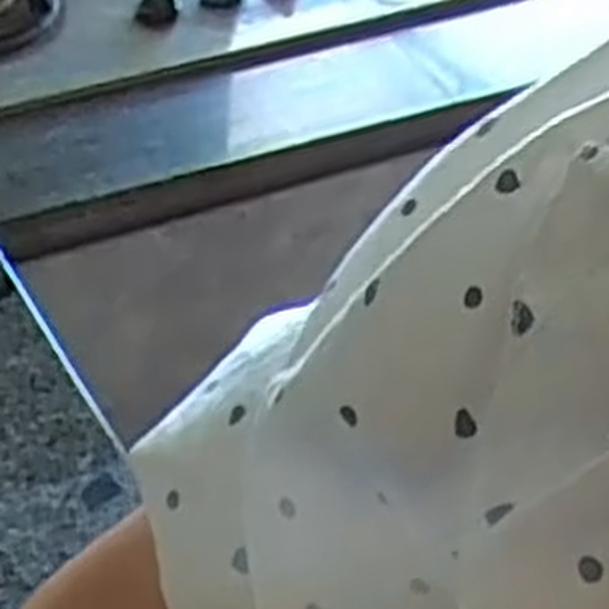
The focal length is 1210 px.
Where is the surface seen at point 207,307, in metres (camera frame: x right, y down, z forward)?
(-0.087, 0.003, 1.082)

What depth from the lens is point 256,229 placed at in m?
1.041

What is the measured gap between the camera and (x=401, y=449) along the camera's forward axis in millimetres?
237

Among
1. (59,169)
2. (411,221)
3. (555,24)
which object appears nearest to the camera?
(411,221)

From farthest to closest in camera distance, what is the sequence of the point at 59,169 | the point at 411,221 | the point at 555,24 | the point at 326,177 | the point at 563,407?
1. the point at 555,24
2. the point at 326,177
3. the point at 59,169
4. the point at 411,221
5. the point at 563,407

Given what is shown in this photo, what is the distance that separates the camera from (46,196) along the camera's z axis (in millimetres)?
910

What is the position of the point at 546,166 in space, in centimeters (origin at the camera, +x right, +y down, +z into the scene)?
(4.2, -2.4, 21.6)

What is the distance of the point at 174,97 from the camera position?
1027mm

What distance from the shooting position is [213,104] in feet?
3.414

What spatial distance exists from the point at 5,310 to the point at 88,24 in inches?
15.00

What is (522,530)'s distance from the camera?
0.632 ft

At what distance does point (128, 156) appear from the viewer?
3.130 feet

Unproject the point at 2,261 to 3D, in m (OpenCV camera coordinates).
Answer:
(-0.213, -0.030, 0.838)

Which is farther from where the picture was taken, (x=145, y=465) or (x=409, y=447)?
(x=145, y=465)

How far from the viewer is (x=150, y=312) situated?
105.3cm

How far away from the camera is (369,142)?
104.9 cm

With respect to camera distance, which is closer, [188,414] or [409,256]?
[409,256]

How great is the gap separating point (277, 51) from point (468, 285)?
891 mm

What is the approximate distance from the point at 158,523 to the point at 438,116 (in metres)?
0.847

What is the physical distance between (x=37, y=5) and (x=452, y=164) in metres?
0.909

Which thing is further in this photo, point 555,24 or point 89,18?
point 555,24

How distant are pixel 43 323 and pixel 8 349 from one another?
1.12 inches

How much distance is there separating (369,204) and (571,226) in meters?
0.903
